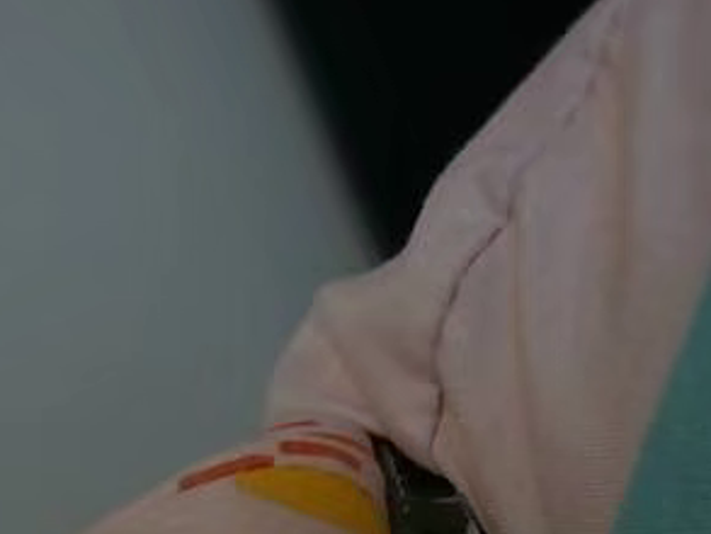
please estimate depth for the point at (709, 66)
Give it in centimetres.
7.9 cm.
From where this photo was taken, how far away is the point at (343, 501) in centimetres?
7.9 cm.
Estimate the camera's range to the point at (508, 277). Give it in centimetres.
10.0 cm.
Tell me how far into the scene the point at (556, 258) sits, measured from the camera. Give it in centimetres.
8.9 cm.
